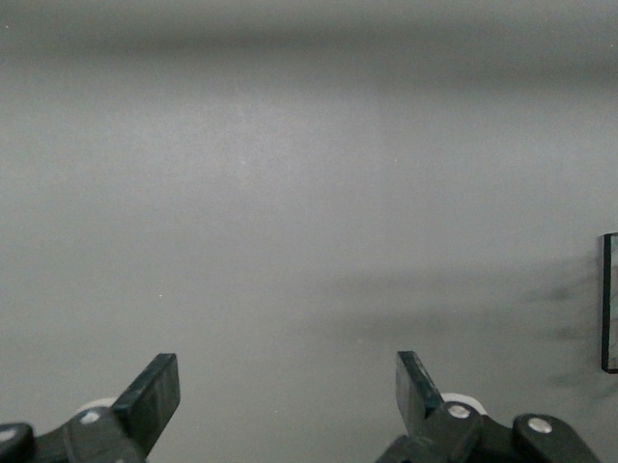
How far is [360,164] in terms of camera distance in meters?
0.570

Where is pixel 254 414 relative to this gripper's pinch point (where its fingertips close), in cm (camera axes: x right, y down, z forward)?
(-8.5, 23.2, 44.9)

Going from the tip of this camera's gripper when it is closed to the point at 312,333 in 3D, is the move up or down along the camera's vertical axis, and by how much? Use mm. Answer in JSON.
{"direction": "down", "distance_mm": 94}

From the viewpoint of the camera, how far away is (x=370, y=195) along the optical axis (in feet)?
1.886

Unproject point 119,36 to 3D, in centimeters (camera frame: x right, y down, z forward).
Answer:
(-28.7, -29.8, 55.3)

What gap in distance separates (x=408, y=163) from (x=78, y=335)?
593 mm

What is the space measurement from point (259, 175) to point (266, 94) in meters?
0.121

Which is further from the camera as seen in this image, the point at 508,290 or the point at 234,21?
the point at 508,290

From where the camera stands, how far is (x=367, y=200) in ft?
1.889

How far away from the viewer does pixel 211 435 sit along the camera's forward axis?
0.618m

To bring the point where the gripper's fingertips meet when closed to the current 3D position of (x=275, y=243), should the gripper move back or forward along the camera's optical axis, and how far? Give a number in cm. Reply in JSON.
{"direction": "forward", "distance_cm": 42.0}

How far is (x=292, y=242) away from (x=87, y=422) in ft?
1.588

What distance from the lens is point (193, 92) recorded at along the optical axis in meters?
0.560

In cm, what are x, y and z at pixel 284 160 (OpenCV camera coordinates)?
(-4.2, -11.4, 57.0)

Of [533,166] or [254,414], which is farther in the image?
[254,414]

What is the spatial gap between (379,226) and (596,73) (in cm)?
39.1

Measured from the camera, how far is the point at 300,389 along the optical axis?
0.608m

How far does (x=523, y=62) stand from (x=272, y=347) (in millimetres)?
581

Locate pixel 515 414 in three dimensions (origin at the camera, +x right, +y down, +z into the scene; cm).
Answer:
(33.3, 29.3, 60.8)

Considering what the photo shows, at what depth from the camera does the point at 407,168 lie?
570 mm

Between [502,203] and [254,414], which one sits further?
[254,414]

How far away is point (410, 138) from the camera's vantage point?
22.25 inches

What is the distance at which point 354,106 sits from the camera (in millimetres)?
561

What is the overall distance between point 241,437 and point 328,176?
45.2cm

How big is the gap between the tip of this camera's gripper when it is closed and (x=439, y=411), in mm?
75
